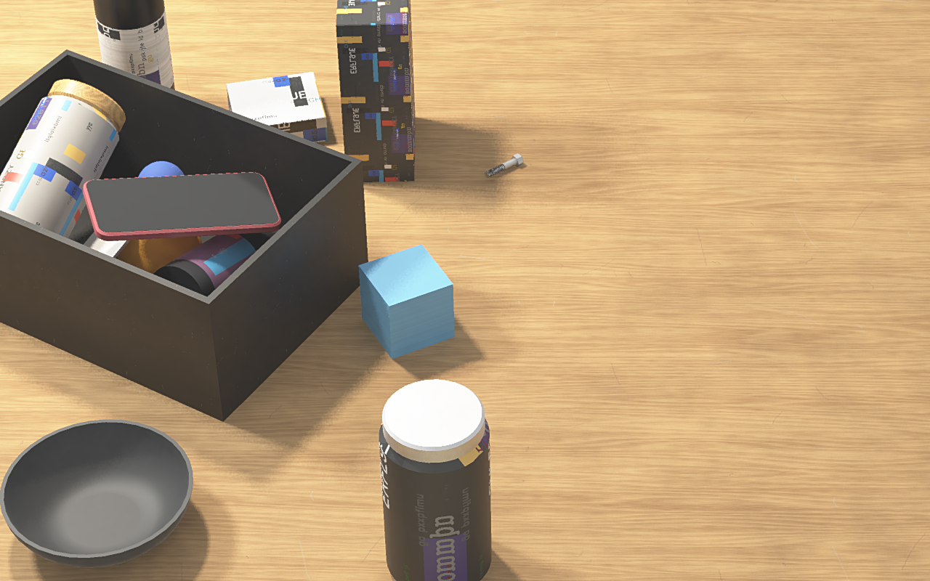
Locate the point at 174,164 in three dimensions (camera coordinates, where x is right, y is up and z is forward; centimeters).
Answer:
(-24.4, 10.6, 192.3)

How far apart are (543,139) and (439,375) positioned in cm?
31.6

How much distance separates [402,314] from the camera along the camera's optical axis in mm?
1776

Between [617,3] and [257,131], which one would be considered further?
[617,3]

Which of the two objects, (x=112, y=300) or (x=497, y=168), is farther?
(x=497, y=168)

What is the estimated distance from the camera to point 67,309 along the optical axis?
1777 millimetres

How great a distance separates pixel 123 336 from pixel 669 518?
44.2 centimetres

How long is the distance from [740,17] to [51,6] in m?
0.655

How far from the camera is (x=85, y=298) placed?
1755 millimetres

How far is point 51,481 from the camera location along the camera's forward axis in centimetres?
168.7

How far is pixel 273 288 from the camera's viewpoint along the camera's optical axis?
1.746m

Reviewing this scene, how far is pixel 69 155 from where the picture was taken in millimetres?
1810

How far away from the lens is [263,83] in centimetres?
203.9

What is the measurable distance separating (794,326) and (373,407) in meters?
0.344

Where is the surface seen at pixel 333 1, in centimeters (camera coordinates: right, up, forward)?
(-12.6, 27.6, 218.5)

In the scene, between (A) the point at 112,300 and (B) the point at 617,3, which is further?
(B) the point at 617,3

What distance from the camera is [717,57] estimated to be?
2104 millimetres
